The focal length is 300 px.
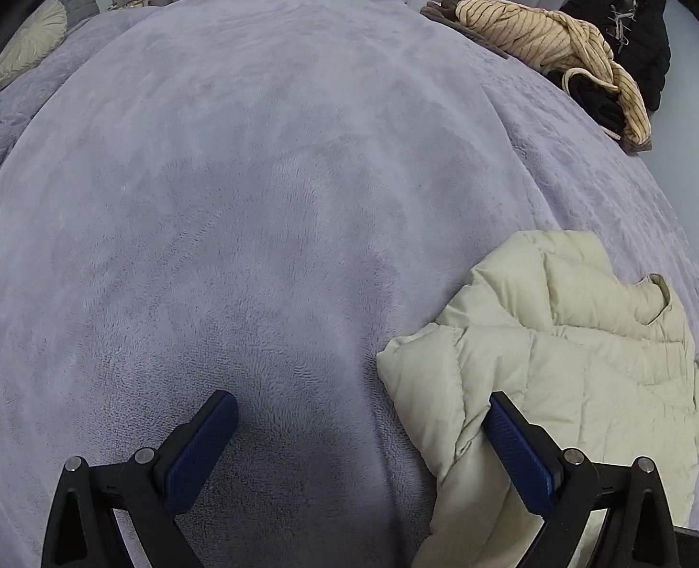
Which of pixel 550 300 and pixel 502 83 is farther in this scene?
pixel 502 83

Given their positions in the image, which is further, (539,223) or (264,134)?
(539,223)

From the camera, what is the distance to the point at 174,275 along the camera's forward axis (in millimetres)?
115

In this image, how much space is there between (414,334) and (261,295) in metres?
0.065

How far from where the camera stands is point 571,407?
0.093 meters

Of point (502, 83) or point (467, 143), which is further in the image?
point (502, 83)

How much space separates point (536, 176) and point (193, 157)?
0.277 meters

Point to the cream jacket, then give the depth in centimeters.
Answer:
[562, 364], 10.4 centimeters

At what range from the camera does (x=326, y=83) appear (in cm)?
19.2

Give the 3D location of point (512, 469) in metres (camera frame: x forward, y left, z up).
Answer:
(0.069, -0.051, -0.057)

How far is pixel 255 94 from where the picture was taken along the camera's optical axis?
0.171 metres

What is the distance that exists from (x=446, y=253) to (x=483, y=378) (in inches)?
2.84

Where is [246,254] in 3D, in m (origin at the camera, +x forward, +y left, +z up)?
(0.125, 0.045, 0.014)

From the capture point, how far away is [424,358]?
0.339 feet

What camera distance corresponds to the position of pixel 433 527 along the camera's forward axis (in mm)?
81

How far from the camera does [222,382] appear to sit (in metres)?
0.102

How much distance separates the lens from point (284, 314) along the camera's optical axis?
0.118 metres

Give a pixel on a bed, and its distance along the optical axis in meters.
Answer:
(241,211), 0.132 meters

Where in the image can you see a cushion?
(26, 44)

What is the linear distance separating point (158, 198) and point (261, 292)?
83 millimetres
